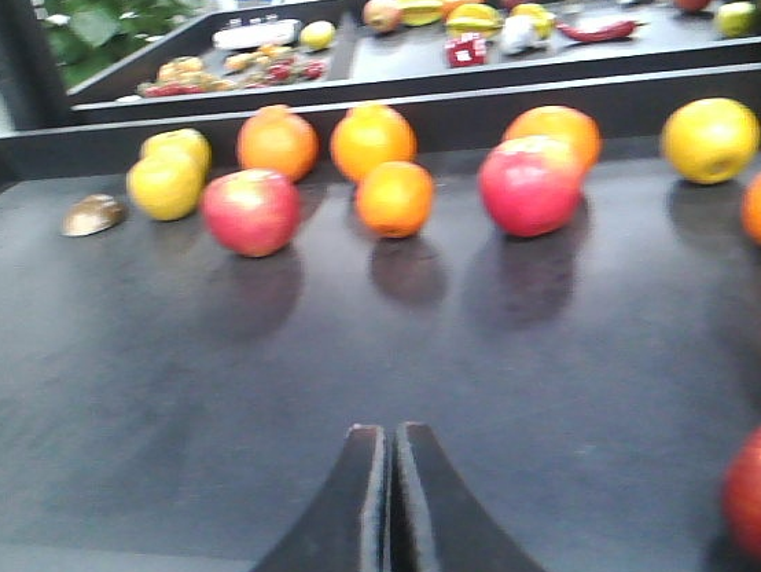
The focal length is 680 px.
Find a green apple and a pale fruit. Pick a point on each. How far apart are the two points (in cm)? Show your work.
Green apple: at (736, 18), depth: about 108.6 cm
Pale fruit: at (712, 135), depth: about 65.7 cm
Offset across the image: about 38.5 cm
Depth offset = 108.6 - 65.7 = 42.9 cm
Total distance = sqrt(offset across the image^2 + depth offset^2) = sqrt(38.5^2 + 42.9^2) = 57.6 cm
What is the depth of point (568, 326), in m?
0.535
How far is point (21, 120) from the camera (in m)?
1.042
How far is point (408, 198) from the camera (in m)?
0.668
